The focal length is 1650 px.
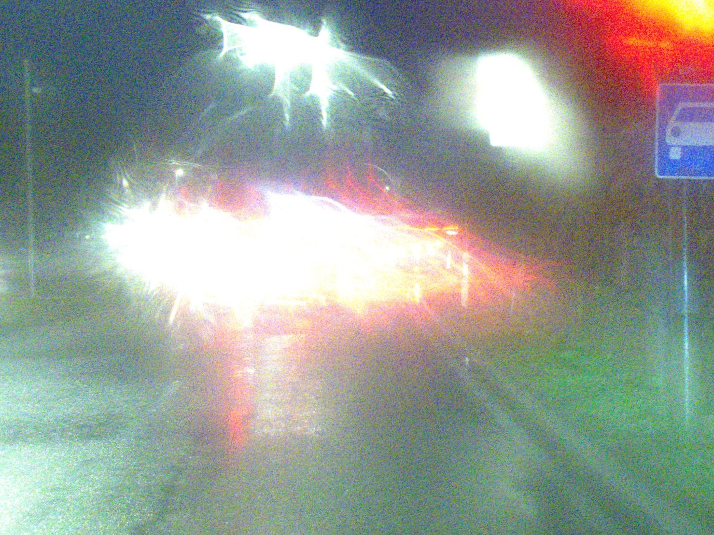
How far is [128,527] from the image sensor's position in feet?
28.9

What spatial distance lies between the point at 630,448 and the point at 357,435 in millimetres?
2422

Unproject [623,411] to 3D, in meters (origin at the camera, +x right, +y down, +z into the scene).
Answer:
(2.06, 1.10, 12.79)

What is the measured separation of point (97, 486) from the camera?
9.98 m

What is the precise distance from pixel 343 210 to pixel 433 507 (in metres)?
62.0

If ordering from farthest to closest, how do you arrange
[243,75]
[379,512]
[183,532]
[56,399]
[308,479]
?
[243,75] > [56,399] > [308,479] > [379,512] > [183,532]

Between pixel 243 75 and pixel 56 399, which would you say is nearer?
pixel 56 399

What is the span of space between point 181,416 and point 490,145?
12.2 meters

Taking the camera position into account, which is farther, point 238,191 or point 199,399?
point 238,191

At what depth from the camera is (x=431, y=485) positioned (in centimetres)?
1041

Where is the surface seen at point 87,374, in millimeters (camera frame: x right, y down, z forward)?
(-2902, 1147, 17807)

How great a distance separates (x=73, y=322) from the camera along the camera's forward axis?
27.2 m

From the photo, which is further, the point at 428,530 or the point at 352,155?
the point at 352,155

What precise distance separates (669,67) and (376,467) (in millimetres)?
3222

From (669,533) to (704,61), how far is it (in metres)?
3.43

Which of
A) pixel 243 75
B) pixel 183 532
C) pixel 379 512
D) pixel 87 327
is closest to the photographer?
pixel 183 532

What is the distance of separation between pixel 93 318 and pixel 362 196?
42733 mm

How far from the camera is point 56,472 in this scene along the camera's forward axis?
411 inches

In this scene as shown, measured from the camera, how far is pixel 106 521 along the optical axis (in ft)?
29.5

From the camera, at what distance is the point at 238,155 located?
7114 centimetres

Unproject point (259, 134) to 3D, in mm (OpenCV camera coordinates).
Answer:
(-4221, -5674, 71182)

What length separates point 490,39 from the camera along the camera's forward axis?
25.0m

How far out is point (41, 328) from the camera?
25.5 metres
